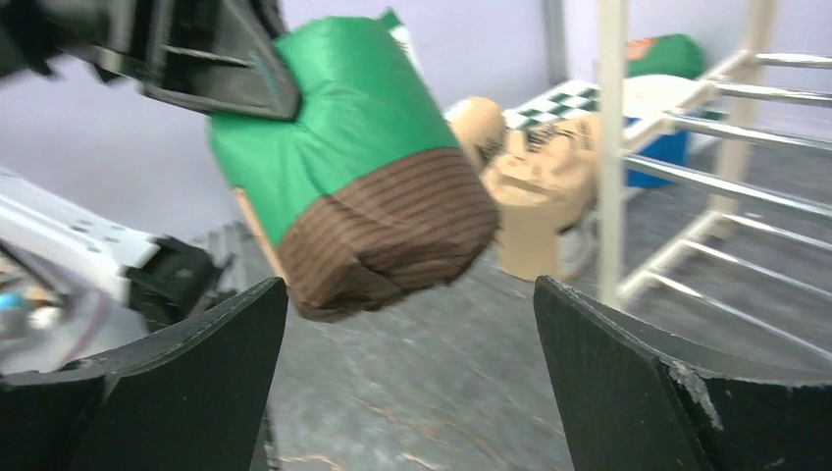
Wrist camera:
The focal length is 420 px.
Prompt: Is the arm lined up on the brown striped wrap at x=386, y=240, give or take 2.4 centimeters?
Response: Yep.

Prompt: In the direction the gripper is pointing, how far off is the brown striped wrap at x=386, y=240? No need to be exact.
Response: 2 centimeters forward.

